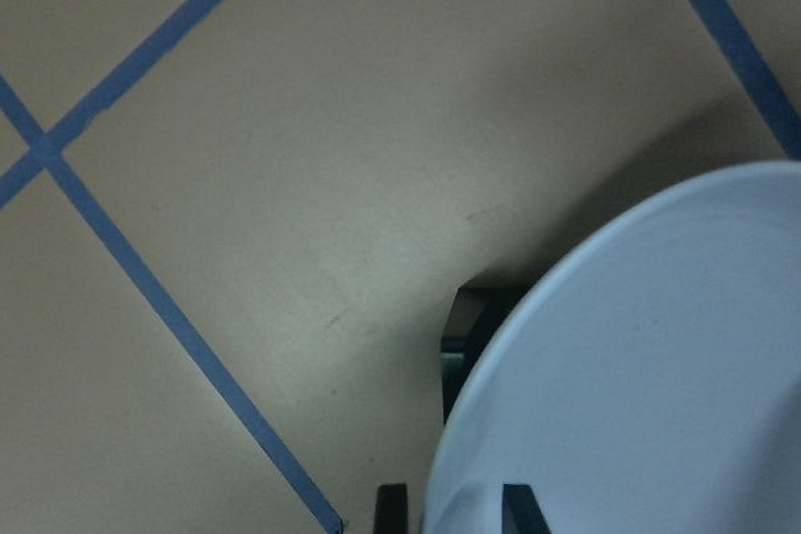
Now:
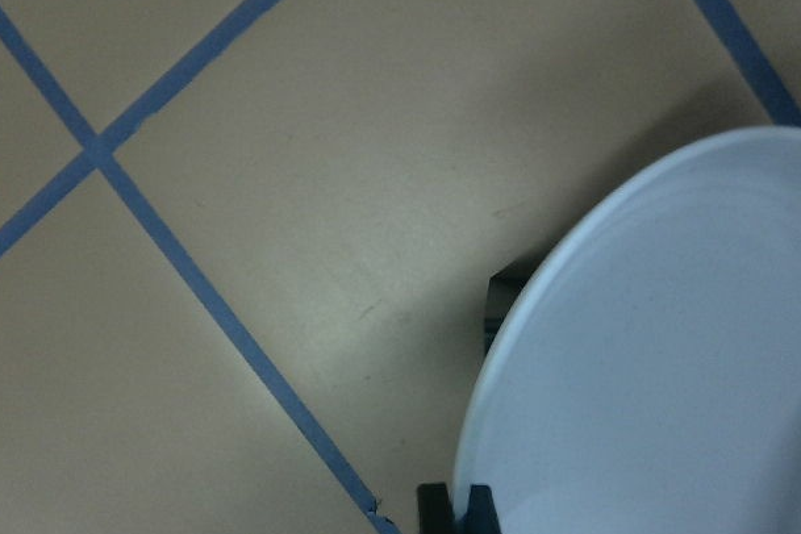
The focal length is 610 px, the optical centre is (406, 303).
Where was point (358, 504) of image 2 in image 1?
[324, 526]
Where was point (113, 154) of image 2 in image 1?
[62, 153]
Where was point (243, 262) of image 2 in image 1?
[201, 268]
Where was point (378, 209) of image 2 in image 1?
[343, 213]
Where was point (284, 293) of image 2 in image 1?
[245, 302]
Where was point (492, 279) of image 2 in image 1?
[460, 289]
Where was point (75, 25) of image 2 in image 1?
[21, 15]
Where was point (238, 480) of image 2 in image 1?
[197, 501]
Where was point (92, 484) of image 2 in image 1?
[43, 504]
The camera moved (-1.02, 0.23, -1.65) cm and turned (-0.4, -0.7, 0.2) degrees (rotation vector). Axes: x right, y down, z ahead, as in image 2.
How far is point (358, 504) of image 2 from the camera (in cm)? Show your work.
Match in image 1: (324, 526)
Lens distortion: small
Corrected for the turn = (324, 526) rotated by (0.4, 0.7, -0.2) degrees = (333, 521)
Shift in x = 333 − 358 = -25 px
Pixels from centre = 333 − 406 = -73 px
Depth = (focal length × move right − pixels from centre × move ahead) / shift = (610 × (-1.02) − (-73) × (-1.65)) / (-25) = (-622.2 − 120.45) / (-25) = -742.65 / (-25) = 29.7 cm
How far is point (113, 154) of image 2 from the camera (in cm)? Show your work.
Match in image 1: (62, 153)
Lens distortion: small
Corrected for the turn = (62, 153) rotated by (0.4, 0.7, -0.2) degrees = (71, 151)
Shift in x = 71 − 113 = -42 px
Pixels from centre = 71 − 406 = -335 px
Depth = (focal length × move right − pixels from centre × move ahead) / shift = (610 × (-1.02) − (-335) × (-1.65)) / (-42) = (-622.2 − 552.75) / (-42) = -1174.95 / (-42) = 28.0 cm
